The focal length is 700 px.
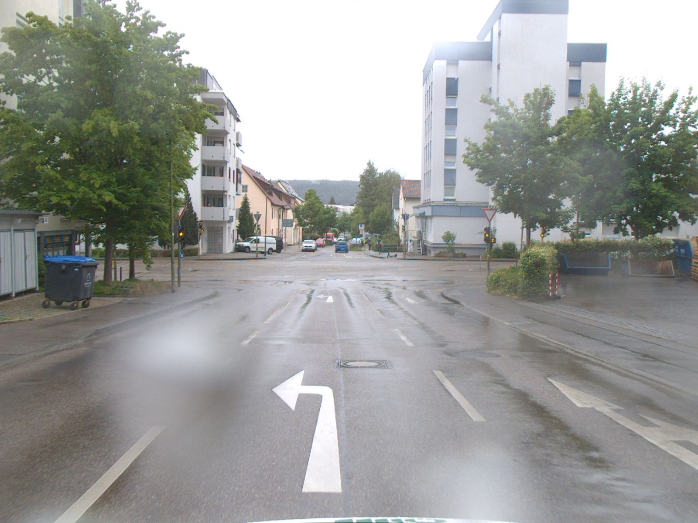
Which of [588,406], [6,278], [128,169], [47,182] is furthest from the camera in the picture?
[128,169]

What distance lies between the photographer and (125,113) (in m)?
23.8

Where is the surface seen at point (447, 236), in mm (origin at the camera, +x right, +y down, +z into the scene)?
(9050, -2236, 64312)

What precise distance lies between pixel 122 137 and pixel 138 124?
55.1 inches

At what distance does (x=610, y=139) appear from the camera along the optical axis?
37.3 m

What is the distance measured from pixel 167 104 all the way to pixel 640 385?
61.0ft

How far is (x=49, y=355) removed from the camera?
10.7 m

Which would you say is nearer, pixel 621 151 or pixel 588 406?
pixel 588 406

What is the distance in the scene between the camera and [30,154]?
72.9ft

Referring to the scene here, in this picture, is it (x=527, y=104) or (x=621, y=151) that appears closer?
(x=527, y=104)

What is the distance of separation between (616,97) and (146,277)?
25314mm

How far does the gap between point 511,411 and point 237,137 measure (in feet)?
245

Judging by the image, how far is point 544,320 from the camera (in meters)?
17.3

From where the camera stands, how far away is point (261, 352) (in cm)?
1115

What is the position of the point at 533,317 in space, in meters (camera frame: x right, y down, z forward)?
(4.72, 1.36, 17.99)

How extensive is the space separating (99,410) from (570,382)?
5699mm

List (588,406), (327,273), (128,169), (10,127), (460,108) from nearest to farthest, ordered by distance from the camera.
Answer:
(588,406), (10,127), (128,169), (327,273), (460,108)

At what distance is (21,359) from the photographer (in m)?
10.4

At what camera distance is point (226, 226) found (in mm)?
70761

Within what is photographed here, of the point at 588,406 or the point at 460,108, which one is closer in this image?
the point at 588,406

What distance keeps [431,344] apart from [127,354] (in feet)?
17.0

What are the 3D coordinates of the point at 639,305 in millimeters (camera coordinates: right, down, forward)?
(8319, 1213, 20134)

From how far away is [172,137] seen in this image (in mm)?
27233
